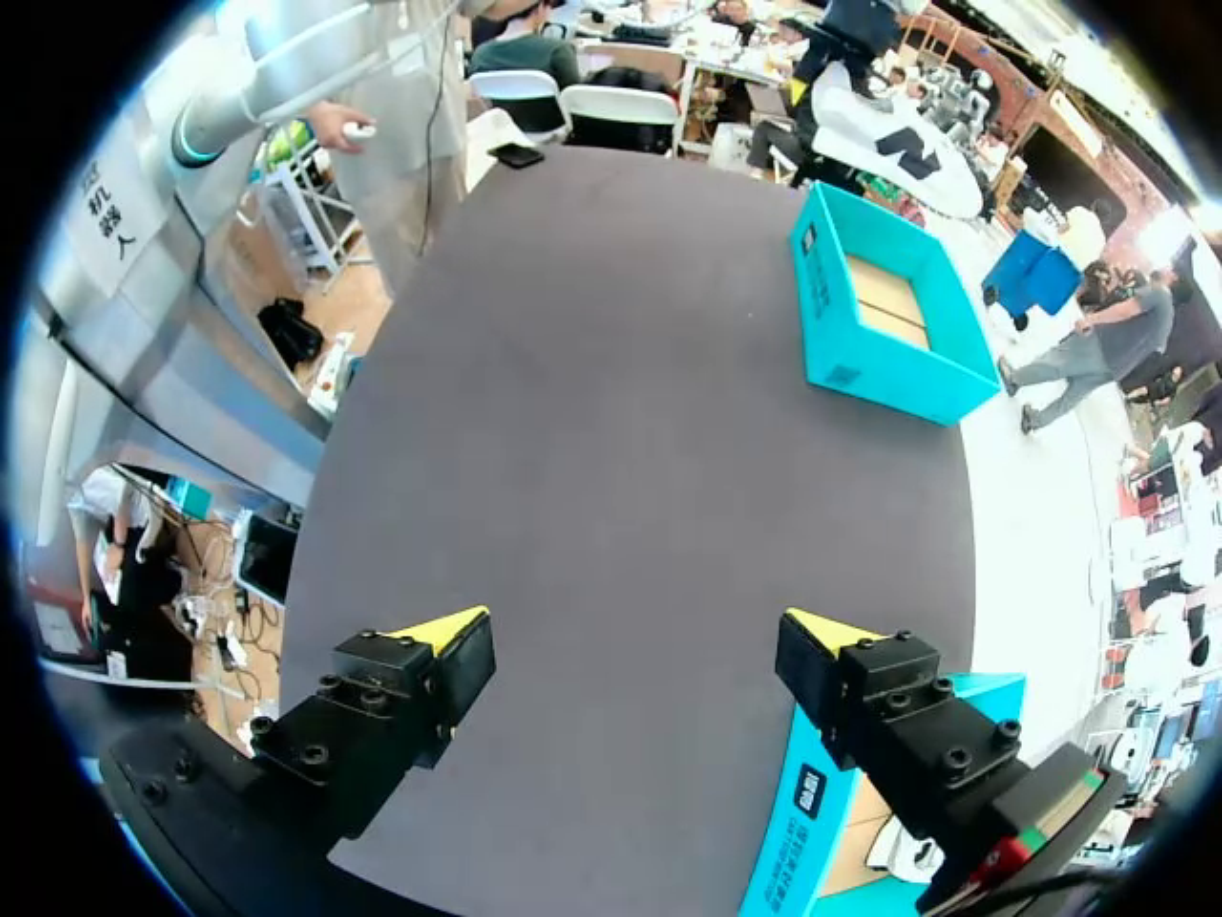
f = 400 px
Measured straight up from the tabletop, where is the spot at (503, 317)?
0 millimetres
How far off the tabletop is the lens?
432 millimetres
